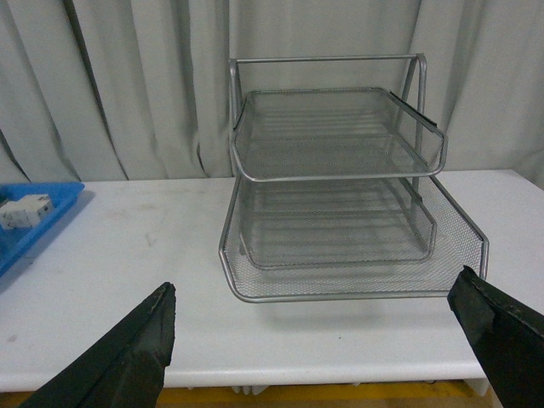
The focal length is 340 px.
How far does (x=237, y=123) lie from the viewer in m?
0.481

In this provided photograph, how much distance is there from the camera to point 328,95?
66.0 cm

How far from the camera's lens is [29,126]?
672 mm

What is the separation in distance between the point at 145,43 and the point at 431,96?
20.96 inches

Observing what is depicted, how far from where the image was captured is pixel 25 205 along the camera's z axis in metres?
0.624

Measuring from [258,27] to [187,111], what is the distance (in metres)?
0.203

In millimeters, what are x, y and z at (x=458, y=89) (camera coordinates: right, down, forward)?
(354, -217, 640)

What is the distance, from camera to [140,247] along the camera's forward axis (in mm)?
556

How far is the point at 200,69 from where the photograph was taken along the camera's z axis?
23.77 inches

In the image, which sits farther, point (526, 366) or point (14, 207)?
point (14, 207)

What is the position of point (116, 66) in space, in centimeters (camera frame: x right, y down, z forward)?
(-28.4, -25.0, 61.6)

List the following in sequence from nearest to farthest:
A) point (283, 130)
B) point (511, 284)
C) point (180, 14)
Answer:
point (511, 284)
point (180, 14)
point (283, 130)

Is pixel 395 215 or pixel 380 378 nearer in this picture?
pixel 380 378

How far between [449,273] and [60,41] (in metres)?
0.693

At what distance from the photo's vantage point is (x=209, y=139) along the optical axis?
2.241 ft

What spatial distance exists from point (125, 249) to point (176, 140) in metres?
0.243

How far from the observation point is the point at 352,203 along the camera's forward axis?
2.111 feet

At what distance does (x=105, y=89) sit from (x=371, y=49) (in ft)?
1.624

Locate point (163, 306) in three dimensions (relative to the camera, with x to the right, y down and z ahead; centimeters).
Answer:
(-2.8, 2.7, 8.9)

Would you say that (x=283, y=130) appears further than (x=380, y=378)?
Yes

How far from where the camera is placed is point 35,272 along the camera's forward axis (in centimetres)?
51.0

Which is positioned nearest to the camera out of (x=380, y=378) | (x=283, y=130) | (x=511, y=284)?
(x=380, y=378)

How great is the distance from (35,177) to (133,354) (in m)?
0.822
